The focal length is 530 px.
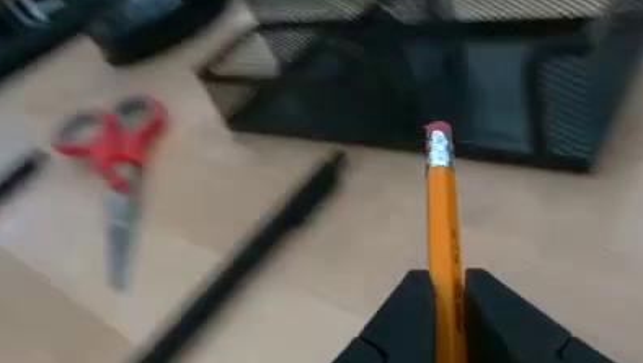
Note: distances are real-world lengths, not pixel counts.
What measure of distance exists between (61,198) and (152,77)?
141 mm

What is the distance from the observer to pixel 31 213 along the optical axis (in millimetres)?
333

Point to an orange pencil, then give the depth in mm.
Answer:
(441, 259), 104 mm

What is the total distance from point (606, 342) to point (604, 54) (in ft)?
0.315

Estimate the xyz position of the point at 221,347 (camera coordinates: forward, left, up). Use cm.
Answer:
(19.0, 3.5, -5.8)

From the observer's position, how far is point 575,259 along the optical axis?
156 millimetres

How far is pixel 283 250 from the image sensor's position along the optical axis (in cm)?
21.6

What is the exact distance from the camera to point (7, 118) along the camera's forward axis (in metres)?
0.499

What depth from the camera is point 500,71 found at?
249 mm

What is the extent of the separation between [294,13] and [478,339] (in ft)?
0.817

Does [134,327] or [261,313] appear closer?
[261,313]

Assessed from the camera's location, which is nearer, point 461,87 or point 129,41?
point 461,87

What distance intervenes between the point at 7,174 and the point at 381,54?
10.89 inches

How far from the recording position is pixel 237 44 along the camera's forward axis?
1.008ft

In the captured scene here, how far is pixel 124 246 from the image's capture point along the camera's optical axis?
0.865 feet

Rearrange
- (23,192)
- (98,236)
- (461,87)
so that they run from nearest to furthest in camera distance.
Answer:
(461,87), (98,236), (23,192)

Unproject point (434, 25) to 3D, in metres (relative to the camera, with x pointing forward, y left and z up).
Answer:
(0.274, -0.060, 0.081)

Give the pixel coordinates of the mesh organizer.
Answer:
(430,53)

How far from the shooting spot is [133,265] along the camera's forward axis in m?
0.250
